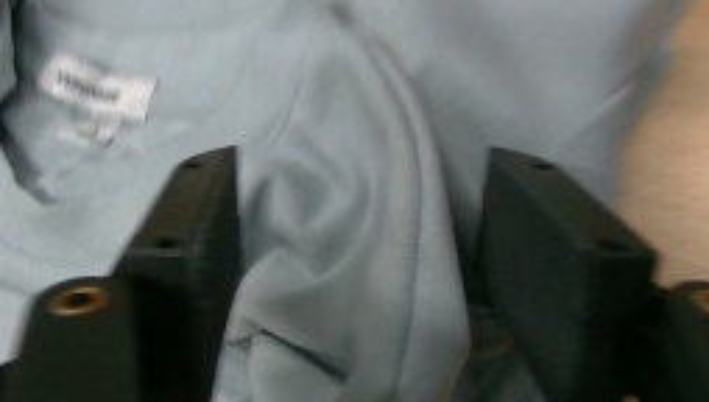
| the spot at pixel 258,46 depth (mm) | 171 |
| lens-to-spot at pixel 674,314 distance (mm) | 68 |
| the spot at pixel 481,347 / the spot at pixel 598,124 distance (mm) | 50 |
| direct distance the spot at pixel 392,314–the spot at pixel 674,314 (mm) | 45 |
